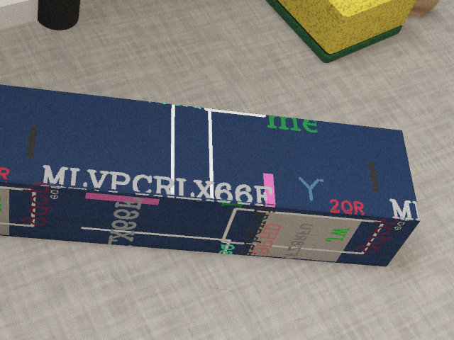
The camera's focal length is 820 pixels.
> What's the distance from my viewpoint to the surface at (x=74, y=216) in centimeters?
31.5
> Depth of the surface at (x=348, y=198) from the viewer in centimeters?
32.3
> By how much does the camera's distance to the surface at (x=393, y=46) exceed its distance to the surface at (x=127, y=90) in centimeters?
5.8
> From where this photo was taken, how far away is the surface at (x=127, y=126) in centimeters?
32.1
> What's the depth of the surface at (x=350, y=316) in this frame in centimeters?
33.7
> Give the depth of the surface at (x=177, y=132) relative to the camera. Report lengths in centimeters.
32.5
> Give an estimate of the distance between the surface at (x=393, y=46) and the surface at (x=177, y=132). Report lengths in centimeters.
16.8
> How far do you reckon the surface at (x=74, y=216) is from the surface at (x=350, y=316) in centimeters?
11.9
